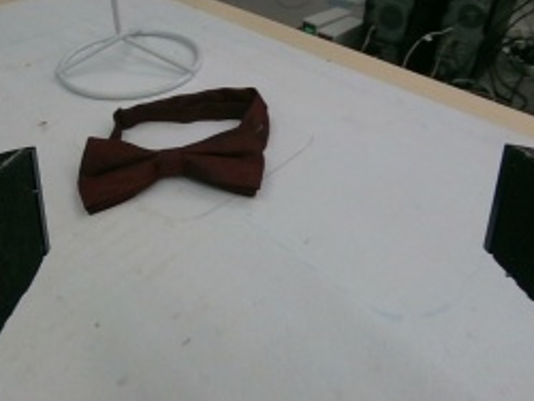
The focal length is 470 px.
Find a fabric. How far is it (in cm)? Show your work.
Location: (221, 161)
Opposite edges: (82, 158), (265, 138)
Size in pixels = √((265 - 82)² + (158 - 138)²) = 184 px
Actual size ≈ 12.4 cm
Depth = focal length × actual size / size in pixels = 470 × 12.4 / 184 = 31.7 cm
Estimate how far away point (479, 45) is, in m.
1.516
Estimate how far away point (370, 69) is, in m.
0.464
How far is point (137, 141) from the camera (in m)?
0.345
